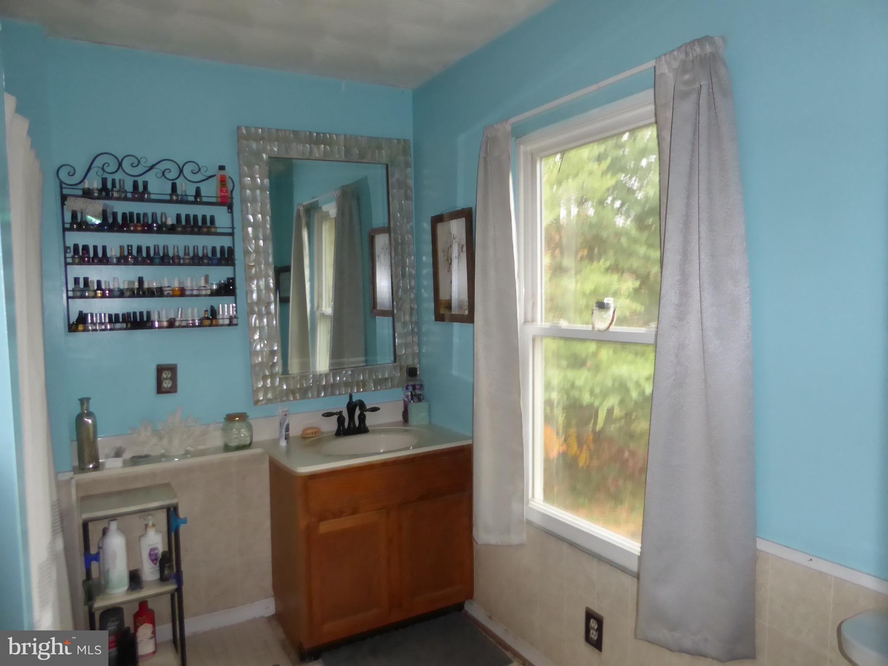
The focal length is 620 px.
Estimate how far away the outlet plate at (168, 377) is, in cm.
253.7
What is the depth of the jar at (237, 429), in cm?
261.2
